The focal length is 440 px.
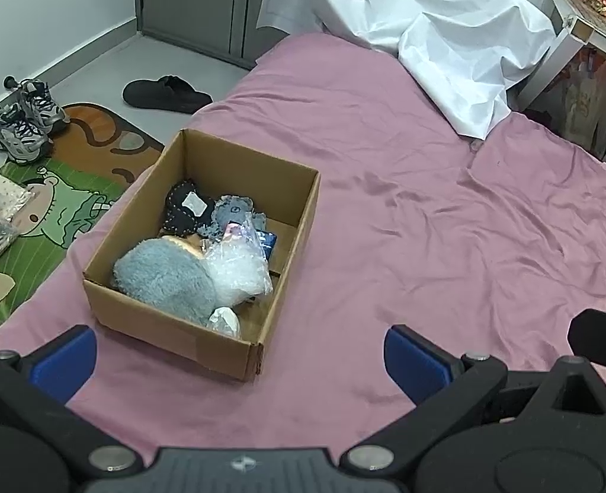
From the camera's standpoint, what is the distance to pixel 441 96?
70.0cm

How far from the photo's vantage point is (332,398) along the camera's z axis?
0.394m

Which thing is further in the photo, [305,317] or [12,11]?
[12,11]

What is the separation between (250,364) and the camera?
1.139 ft

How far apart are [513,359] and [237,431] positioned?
29.1cm

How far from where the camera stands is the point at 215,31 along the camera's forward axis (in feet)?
4.788

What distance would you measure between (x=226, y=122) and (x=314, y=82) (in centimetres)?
18.6

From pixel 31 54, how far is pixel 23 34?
0.279 feet

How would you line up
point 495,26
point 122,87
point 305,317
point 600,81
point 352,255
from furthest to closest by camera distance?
point 122,87
point 600,81
point 495,26
point 352,255
point 305,317

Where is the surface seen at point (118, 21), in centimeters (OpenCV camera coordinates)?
(-70.1, -87.9, 144.8)

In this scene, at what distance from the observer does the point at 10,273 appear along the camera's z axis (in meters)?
0.845

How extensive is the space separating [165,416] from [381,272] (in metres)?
0.270

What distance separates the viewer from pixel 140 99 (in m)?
1.262

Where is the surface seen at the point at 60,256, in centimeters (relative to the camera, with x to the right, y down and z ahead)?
(-55.6, 2.9, 90.9)

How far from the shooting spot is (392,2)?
81.4 cm

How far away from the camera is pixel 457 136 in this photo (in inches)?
26.22

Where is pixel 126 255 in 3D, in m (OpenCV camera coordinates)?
(-0.150, 0.009, 0.355)

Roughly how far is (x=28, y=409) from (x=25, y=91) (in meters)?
1.353

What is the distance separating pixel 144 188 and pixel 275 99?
0.322 meters

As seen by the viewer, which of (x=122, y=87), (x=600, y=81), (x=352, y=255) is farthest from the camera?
(x=122, y=87)

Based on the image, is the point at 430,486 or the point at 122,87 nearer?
the point at 430,486

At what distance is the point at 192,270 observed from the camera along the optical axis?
35.8cm

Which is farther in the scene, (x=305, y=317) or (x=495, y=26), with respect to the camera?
(x=495, y=26)
